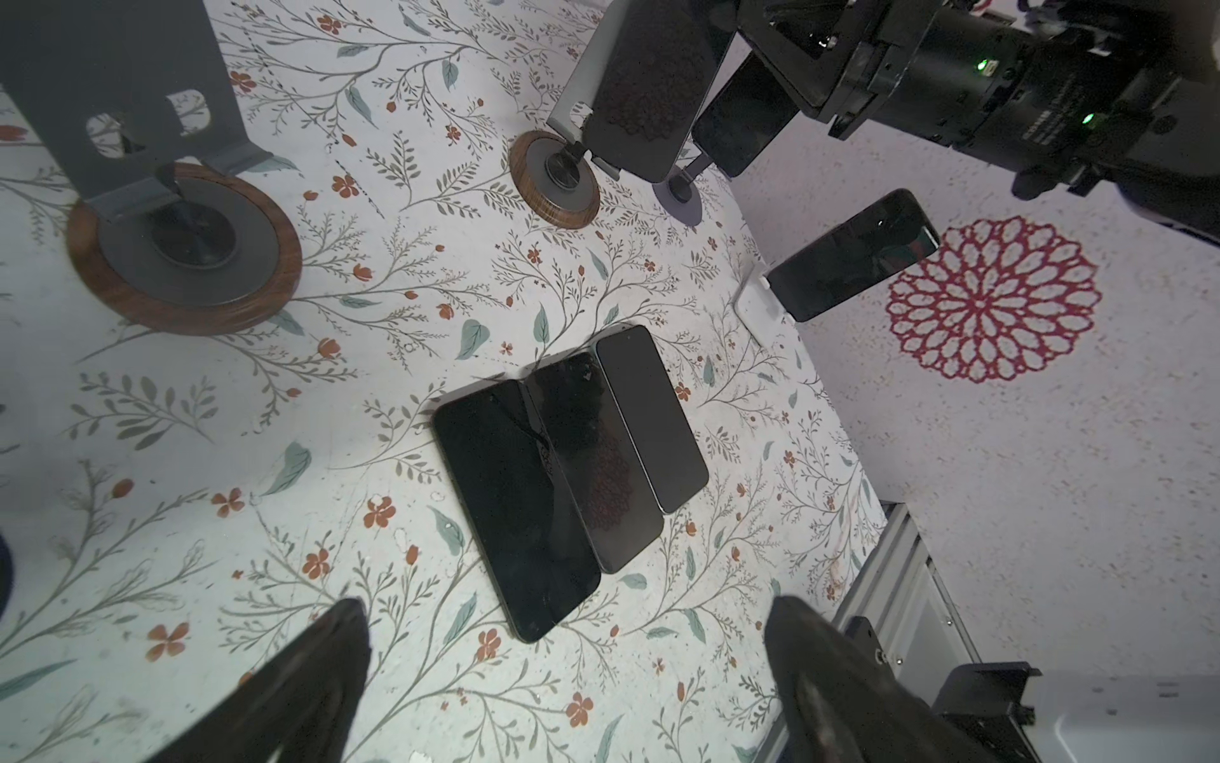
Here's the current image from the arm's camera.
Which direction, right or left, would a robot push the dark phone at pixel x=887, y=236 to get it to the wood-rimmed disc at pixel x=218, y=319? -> left
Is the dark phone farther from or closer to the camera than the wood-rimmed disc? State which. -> farther
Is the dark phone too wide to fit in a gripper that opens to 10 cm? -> no
